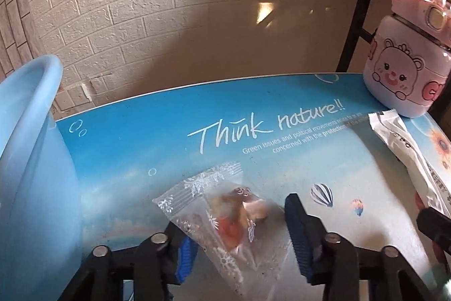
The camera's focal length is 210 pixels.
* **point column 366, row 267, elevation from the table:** 47mm
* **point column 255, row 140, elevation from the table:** 0mm
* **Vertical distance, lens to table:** 124mm
